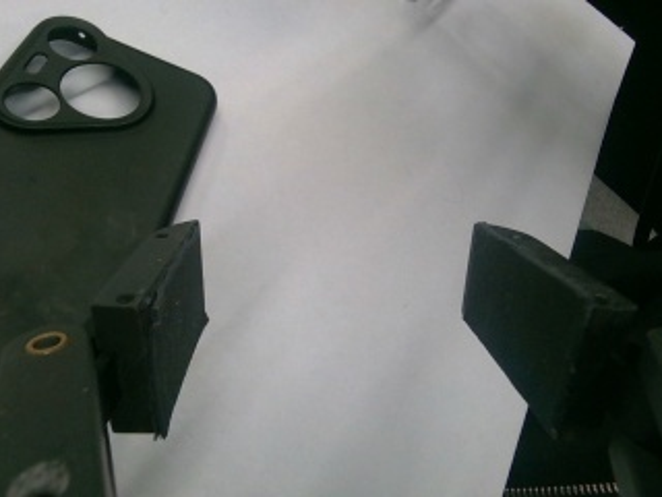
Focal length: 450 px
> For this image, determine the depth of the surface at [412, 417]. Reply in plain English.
The depth is 17.6 centimeters.
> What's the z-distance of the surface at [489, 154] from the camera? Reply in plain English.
I'd say 28.1 centimeters.
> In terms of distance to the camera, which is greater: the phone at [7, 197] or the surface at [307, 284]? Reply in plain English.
The surface at [307, 284] is more distant.
